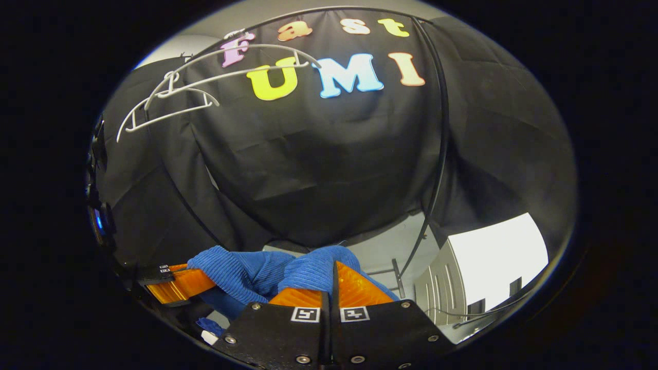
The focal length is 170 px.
point (373, 210) camera range	102.6 cm.
nearer to lens (point (283, 239) / point (332, 90))	Point (332, 90).
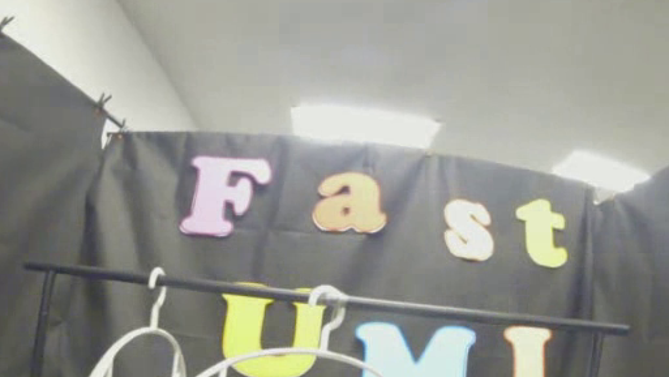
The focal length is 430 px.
point (534, 188) camera range	124.1 cm.
nearer to lens (point (141, 137) / point (188, 338))	Point (188, 338).
